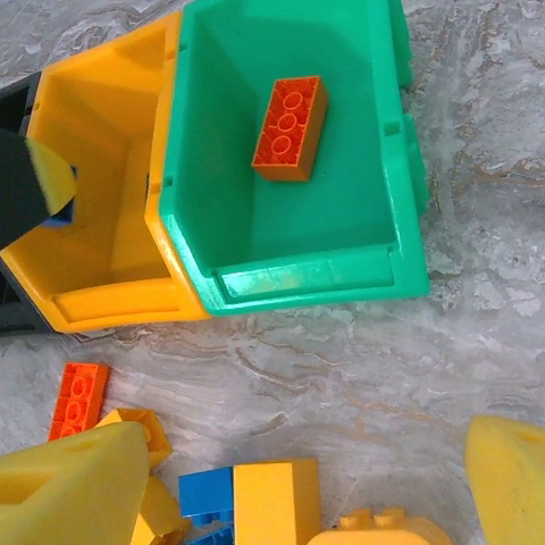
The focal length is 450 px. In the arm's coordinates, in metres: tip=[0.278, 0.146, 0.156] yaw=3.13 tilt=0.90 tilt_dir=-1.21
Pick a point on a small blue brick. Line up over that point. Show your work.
Small blue brick: at (206, 497)
Going straight down, the gripper lands at: (429, 443)
Gap right in the picture ≈ -0.104 m
Gap up in the picture ≈ -0.023 m
Picture right, in the arm's axes = (cos(yaw), sin(yaw)) = (cos(3.13), sin(3.13)) = (-1.000, 0.012)
Picture up, in the arm's axes = (-sin(yaw), cos(yaw)) = (-0.012, -1.000)
Move = gap right * picture right + gap up * picture up = -0.104 * (-1.000, 0.012) + (-0.023) * (-0.012, -1.000) = (0.104, 0.022) m
New position = tip + move = (0.278, 0.146) + (0.104, 0.022) = (0.382, 0.168) m
Length of the move = sqrt(0.104^2 + 0.022^2) = 0.106 m
Lined up already (within 0.02 m)? 0.106 >= 0.02, so no
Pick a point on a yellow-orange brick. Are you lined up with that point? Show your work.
Yellow-orange brick: at (277, 500)
Going straight down, the gripper lands at: (429, 443)
Gap right in the picture ≈ -0.065 m
Gap up in the picture ≈ -0.023 m
Picture right, in the arm's axes = (cos(yaw), sin(yaw)) = (cos(3.13), sin(3.13)) = (-1.000, 0.012)
Picture up, in the arm's axes = (-sin(yaw), cos(yaw)) = (-0.012, -1.000)
Move = gap right * picture right + gap up * picture up = -0.065 * (-1.000, 0.012) + (-0.023) * (-0.012, -1.000) = (0.065, 0.022) m
New position = tip + move = (0.278, 0.146) + (0.065, 0.022) = (0.343, 0.168) m
Length of the move = sqrt(0.065^2 + 0.022^2) = 0.069 m
Lined up (within 0.02 m)? 0.069 >= 0.02, so no
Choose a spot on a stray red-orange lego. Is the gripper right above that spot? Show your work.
Stray red-orange lego: at (78, 400)
Going straight down, the gripper lands at: (429, 443)
Gap right in the picture ≈ -0.228 m
Gap up in the picture ≈ 0.031 m
Picture right, in the arm's axes = (cos(yaw), sin(yaw)) = (cos(3.13), sin(3.13)) = (-1.000, 0.012)
Picture up, in the arm's axes = (-sin(yaw), cos(yaw)) = (-0.012, -1.000)
Move = gap right * picture right + gap up * picture up = -0.228 * (-1.000, 0.012) + 0.031 * (-0.012, -1.000) = (0.228, -0.034) m
New position = tip + move = (0.278, 0.146) + (0.228, -0.034) = (0.506, 0.112) m
Length of the move = sqrt(0.228^2 + (-0.034)^2) = 0.231 m
Lined up (within 0.02 m)? 0.231 >= 0.02, so no
